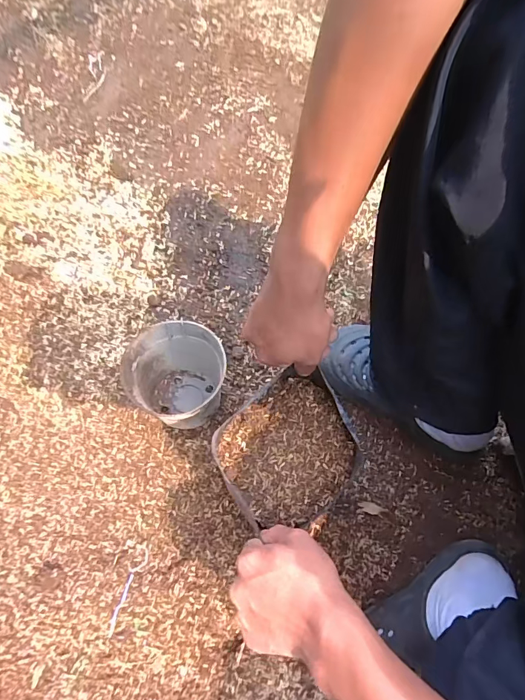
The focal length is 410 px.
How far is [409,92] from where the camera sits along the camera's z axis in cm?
25.4

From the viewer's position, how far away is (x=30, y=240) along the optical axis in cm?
65.6

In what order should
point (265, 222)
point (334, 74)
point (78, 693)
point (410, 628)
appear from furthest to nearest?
point (265, 222) > point (78, 693) > point (410, 628) > point (334, 74)

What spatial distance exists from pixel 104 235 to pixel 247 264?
0.227 meters

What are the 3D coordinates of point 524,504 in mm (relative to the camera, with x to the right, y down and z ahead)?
(371, 220, 520)

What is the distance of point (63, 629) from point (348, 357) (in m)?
0.487

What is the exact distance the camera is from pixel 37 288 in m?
0.628

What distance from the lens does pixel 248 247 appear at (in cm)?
70.2

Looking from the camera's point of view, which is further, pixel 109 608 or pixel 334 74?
pixel 109 608

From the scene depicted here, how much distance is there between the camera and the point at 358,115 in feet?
0.881

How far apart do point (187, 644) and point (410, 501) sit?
349 mm

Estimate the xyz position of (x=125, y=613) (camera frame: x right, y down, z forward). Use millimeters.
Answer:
(-162, 319, 475)

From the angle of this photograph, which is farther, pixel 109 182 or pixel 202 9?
pixel 202 9

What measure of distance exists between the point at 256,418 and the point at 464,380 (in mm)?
223

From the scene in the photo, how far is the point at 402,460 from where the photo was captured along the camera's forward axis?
0.557m

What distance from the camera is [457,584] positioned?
0.430 m

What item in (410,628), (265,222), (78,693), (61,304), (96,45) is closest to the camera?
(410,628)

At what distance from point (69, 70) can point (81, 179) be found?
0.760 ft

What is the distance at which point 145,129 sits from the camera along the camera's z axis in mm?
790

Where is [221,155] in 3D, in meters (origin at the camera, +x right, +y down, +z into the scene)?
(-0.063, -0.322, 0.751)

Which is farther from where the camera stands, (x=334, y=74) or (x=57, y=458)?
(x=57, y=458)

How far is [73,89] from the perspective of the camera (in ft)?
2.728

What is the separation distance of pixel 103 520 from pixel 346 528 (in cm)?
32.8
